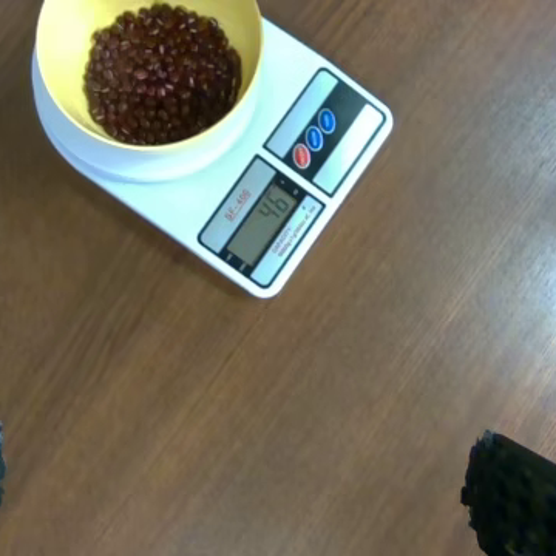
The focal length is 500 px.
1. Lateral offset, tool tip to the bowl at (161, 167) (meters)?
0.047 m to the left, approximately.
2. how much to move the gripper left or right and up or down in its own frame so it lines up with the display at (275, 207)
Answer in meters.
The gripper should go 0.021 m to the right and 0.028 m down.
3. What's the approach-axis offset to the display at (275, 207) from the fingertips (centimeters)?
Around 23.7 cm to go.
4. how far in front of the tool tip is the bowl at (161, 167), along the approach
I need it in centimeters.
Around 21.8 cm forward.
